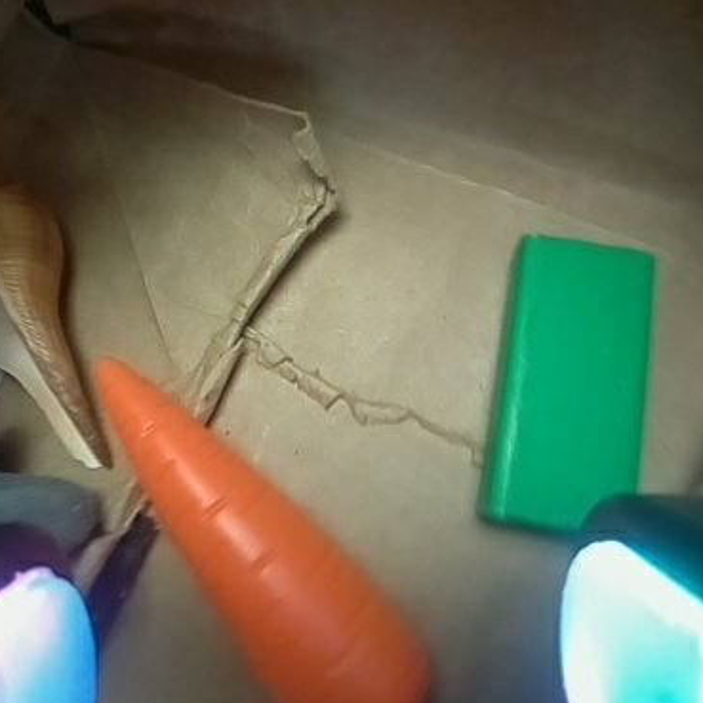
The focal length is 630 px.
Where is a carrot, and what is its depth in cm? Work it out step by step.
Pixel: (330, 646)
Endpoints: (206, 589), (303, 514)
Size in the image = sqrt((303 - 206)^2 + (589 - 514)^2) = 123 px
True size ≈ 2.5 cm
Depth = focal length * true size / size in the image = 630 * 2.5 / 123 = 12.8 cm
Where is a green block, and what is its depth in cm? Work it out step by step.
Pixel: (562, 454)
Endpoints: (554, 529), (590, 245)
Size in the image = sqrt((590 - 554)^2 + (529 - 245)^2) = 286 px
True size ≈ 6.1 cm
Depth = focal length * true size / size in the image = 630 * 6.1 / 286 = 13.4 cm
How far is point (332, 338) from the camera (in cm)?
15.4
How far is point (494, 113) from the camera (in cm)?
15.6
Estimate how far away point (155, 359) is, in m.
0.158
